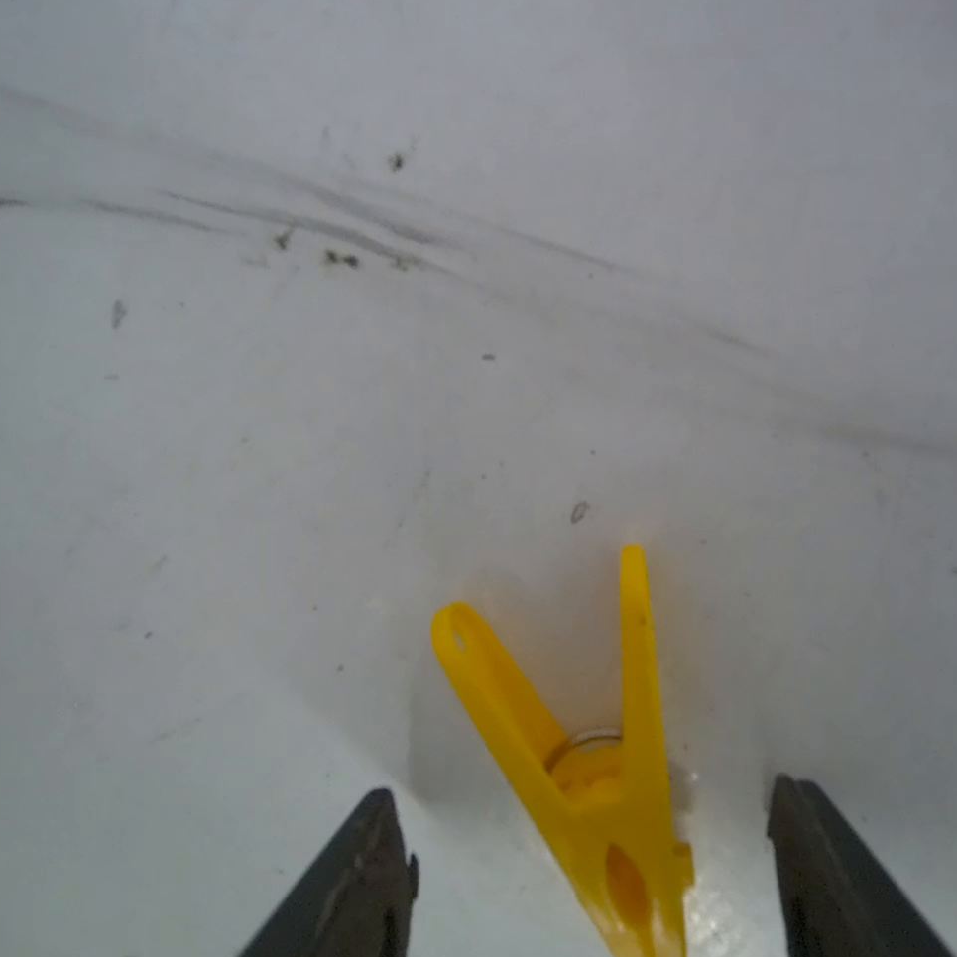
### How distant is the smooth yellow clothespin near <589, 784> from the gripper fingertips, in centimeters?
0.6 centimeters.

